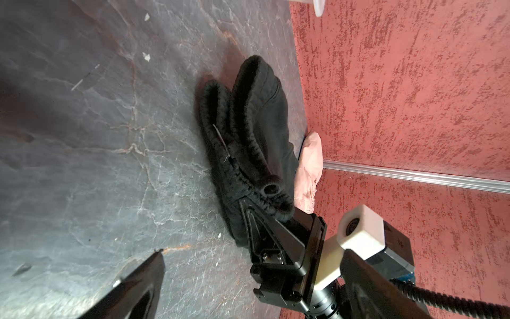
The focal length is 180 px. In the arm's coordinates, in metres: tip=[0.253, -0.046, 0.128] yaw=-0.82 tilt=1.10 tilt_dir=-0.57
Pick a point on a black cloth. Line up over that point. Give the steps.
Black cloth: pixel (243, 117)
Going straight down, the gripper lands at: (120, 207)
Offset right in the picture ≈ 0.102 m
Offset up in the picture ≈ 0.064 m
Picture right, in the arm's axes = (cos(yaw), sin(yaw)) = (cos(-0.82), sin(-0.82)) = (0.682, -0.731)
Picture up, in the arm's axes = (-sin(yaw), cos(yaw)) = (0.731, 0.682)
Move = offset right × picture right + offset up × picture up = 0.102 × (0.682, -0.731) + 0.064 × (0.731, 0.682) = (0.116, -0.031) m
New position = tip + move = (0.253, -0.046) + (0.116, -0.031) = (0.369, -0.077) m
Length of the move = √(0.116² + (-0.031)²) = 0.120 m
Lined up before moving (within 0.02 m)? 0.120 ≥ 0.02, so no
